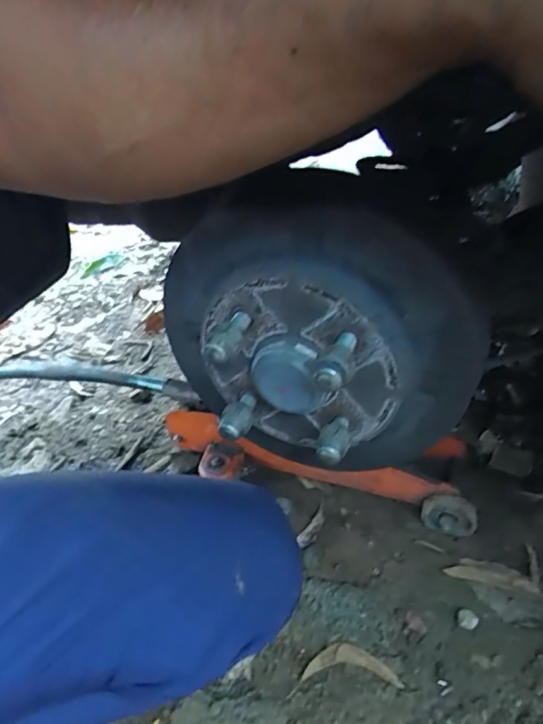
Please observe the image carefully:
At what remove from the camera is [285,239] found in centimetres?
30.1

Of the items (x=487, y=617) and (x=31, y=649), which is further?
(x=487, y=617)

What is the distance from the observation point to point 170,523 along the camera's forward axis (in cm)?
32.9

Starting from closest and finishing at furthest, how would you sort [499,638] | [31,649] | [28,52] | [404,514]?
[28,52], [31,649], [499,638], [404,514]

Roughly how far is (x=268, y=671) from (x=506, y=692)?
236 millimetres

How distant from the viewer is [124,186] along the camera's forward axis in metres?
0.229

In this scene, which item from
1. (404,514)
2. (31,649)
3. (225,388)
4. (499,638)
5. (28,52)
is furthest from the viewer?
(404,514)

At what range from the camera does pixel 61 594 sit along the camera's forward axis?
30.4 cm

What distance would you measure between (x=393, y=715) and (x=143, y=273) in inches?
63.90

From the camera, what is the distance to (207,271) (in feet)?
1.108

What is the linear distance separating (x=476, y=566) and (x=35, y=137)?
0.603 metres

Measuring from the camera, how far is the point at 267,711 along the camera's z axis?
1.528 ft

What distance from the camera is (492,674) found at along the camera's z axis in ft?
1.586

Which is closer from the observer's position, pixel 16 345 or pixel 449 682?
pixel 449 682

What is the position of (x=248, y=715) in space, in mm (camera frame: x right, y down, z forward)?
(-21, 335, 461)

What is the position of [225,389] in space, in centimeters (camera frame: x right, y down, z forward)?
(-3.5, 2.1, 37.5)

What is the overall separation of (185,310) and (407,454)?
0.647 feet

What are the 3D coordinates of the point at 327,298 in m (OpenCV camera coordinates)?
(0.033, -0.038, 0.293)

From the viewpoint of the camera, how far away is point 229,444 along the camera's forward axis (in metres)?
0.740

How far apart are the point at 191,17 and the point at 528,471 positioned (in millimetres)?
683

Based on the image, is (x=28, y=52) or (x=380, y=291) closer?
(x=28, y=52)

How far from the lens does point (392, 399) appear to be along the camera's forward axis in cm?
31.9

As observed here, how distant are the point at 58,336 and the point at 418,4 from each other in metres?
1.469
